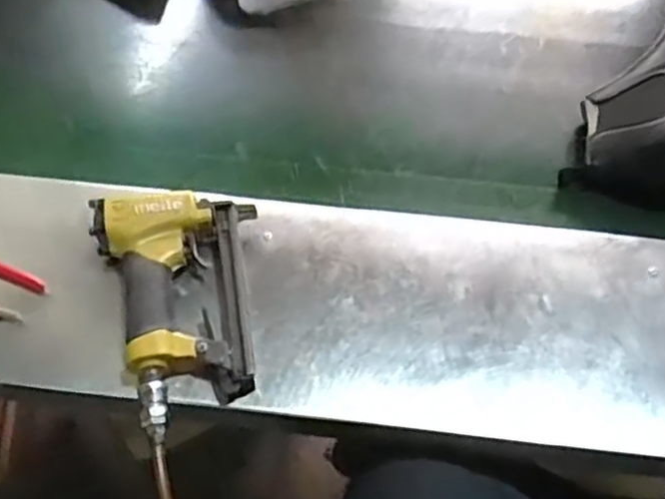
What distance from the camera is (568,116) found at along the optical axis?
0.811 metres

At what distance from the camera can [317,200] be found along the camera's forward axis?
734mm

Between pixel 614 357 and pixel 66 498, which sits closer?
pixel 614 357

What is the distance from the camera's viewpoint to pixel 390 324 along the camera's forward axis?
0.613 m

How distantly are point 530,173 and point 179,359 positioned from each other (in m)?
0.416

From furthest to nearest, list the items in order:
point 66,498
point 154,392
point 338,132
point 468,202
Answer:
point 66,498 > point 338,132 > point 468,202 > point 154,392

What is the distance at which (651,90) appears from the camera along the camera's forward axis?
0.733 meters

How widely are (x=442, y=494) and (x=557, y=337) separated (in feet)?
0.552

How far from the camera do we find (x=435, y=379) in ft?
1.929

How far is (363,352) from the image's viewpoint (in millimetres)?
601

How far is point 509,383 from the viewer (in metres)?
0.588

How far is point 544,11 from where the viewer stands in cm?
96.4

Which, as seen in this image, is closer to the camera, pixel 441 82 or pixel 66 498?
pixel 441 82

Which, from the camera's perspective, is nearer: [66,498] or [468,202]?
[468,202]

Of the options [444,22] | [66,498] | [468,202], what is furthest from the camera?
[66,498]

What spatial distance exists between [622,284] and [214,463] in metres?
0.845

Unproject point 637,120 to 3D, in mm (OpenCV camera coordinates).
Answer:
(320, -135, 724)

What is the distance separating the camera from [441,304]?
0.623 m

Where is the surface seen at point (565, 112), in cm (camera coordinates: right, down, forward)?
(27.4, -16.0, 81.7)

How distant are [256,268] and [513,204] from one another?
0.269 m

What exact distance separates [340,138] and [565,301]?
13.04 inches

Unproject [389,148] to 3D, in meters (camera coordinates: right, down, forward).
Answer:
(0.067, -0.115, 0.807)

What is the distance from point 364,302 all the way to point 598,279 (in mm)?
218
